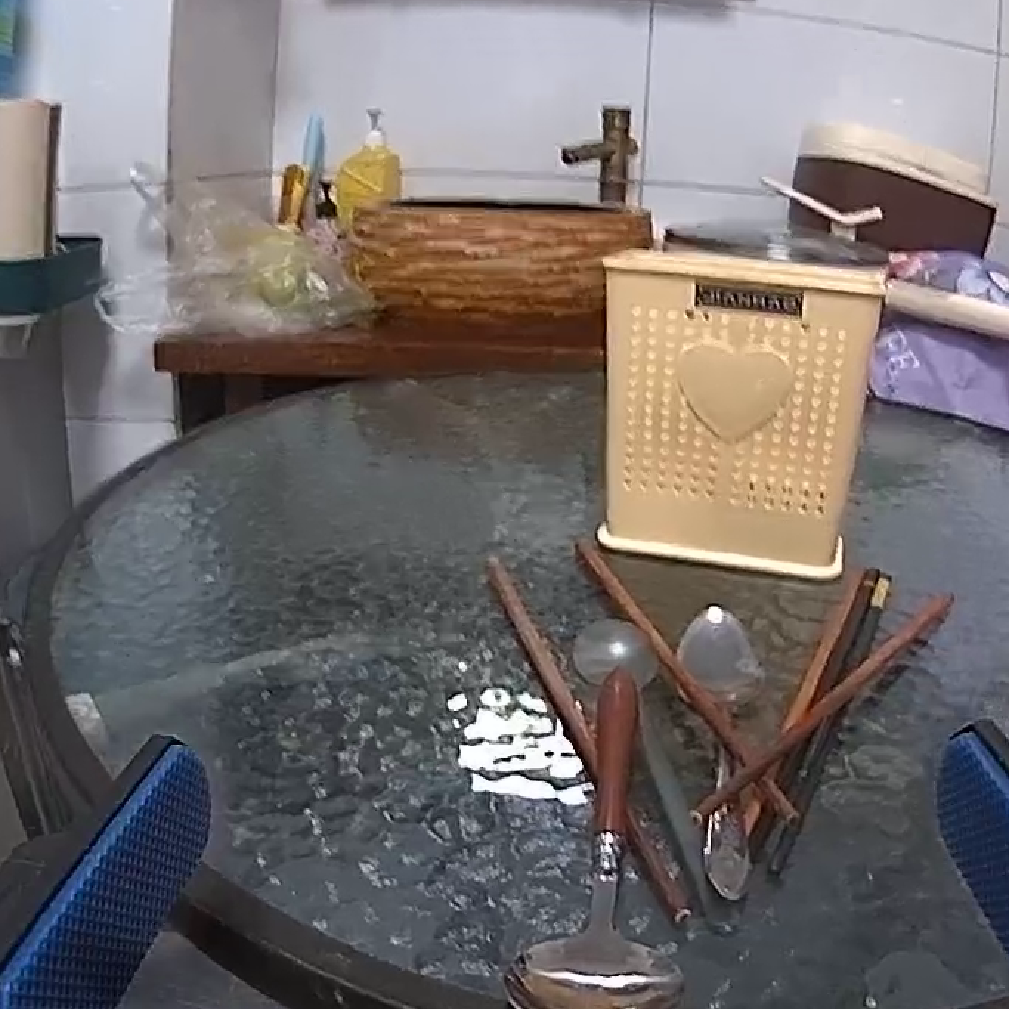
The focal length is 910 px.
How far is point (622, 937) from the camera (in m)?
0.24
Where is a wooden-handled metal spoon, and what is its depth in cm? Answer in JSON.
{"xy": [603, 900], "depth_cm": 25.1}
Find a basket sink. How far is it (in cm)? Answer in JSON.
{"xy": [498, 259], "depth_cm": 99.1}
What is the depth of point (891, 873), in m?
0.26
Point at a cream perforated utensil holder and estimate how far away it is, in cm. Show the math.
Pixel: (739, 415)
Opposite edges: (714, 563), (746, 259)
Size in the image = sqrt((746 - 714)^2 + (563 - 259)^2) = 306 px
Physical size ≈ 16.2 cm
Distance = focal length * physical size / size in the image = 910 * 16.2 / 306 = 48.2 cm
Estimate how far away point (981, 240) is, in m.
1.20
